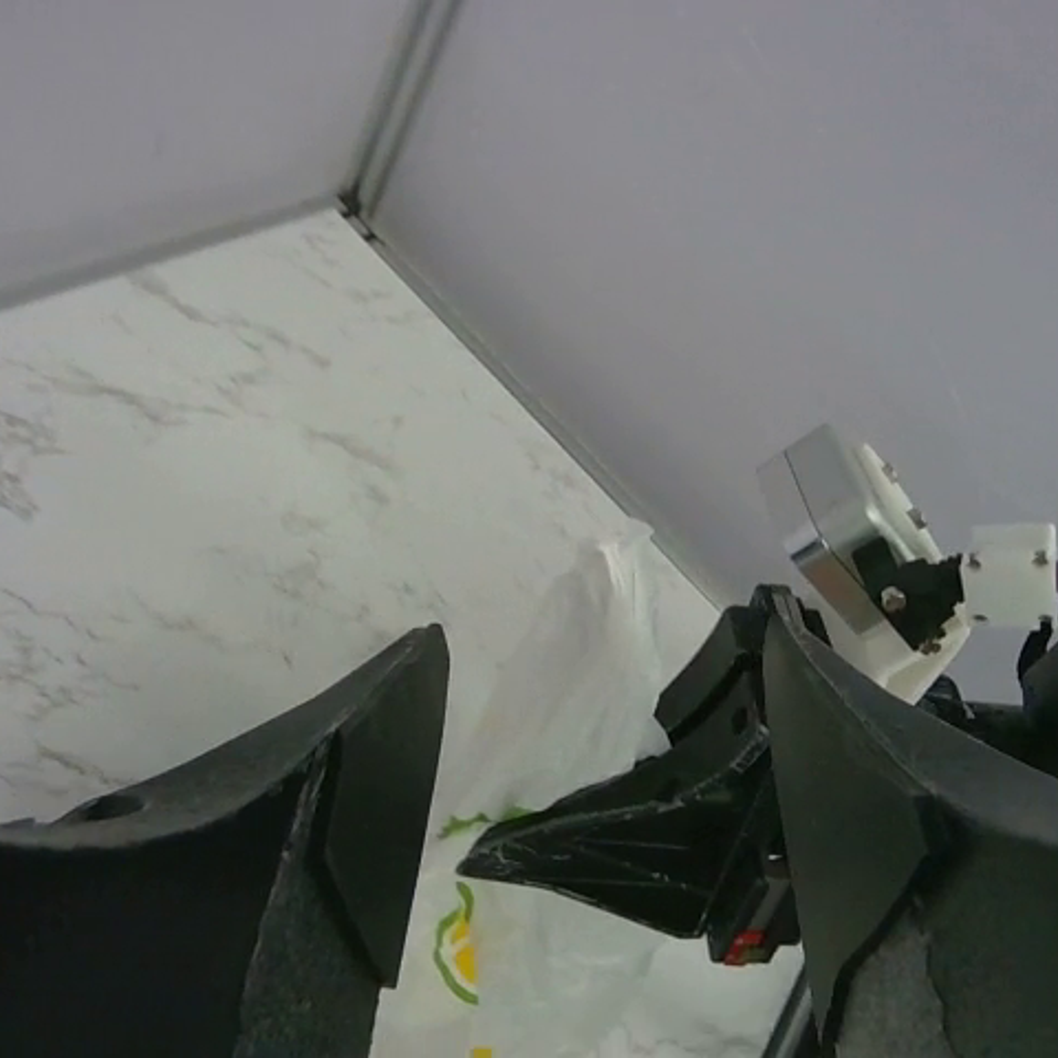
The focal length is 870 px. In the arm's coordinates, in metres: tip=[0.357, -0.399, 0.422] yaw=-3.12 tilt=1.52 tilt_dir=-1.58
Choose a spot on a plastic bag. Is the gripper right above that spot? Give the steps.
Plastic bag: at (492, 964)
Going straight down, the gripper lands at: (212, 980)
Gap right in the picture ≈ 0.079 m
Gap up in the picture ≈ -0.012 m
Picture right, in the arm's axes = (cos(yaw), sin(yaw)) = (cos(-3.12), sin(-3.12)) = (-1.000, -0.022)
Picture up, in the arm's axes = (-sin(yaw), cos(yaw)) = (0.022, -1.000)
Move = gap right × picture right + gap up × picture up = 0.079 × (-1.000, -0.022) + (-0.012) × (0.022, -1.000) = (-0.079, 0.010) m
Goal = tip + move = (0.357, -0.399) + (-0.079, 0.010) = (0.278, -0.389) m
Distance to move = √((-0.079)² + 0.010²) = 0.080 m
Lined up (within 0.02 m)? 0.080 ≥ 0.02, so no
